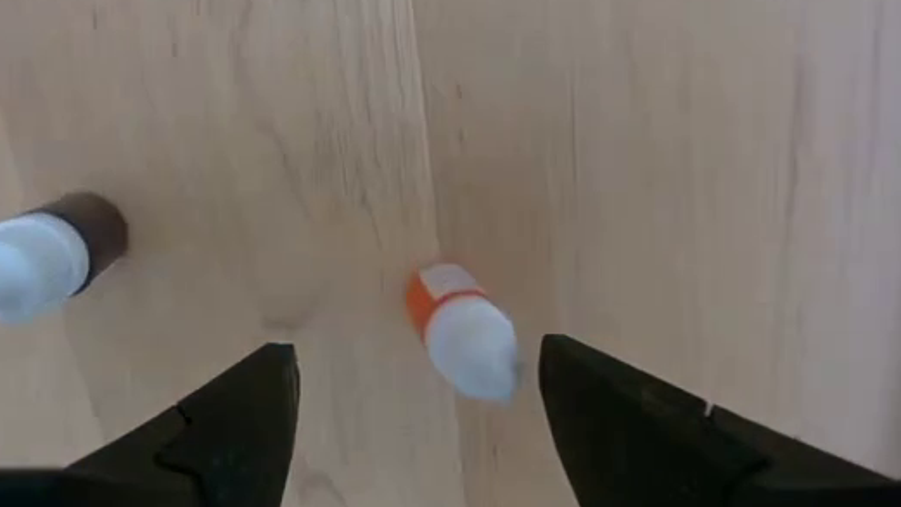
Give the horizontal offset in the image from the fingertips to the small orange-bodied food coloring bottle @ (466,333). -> Right: 0.7 centimeters.
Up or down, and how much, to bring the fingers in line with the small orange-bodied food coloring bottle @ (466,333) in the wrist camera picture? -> Up: 0.7 centimeters.
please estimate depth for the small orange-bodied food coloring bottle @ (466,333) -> 10.3 centimeters.
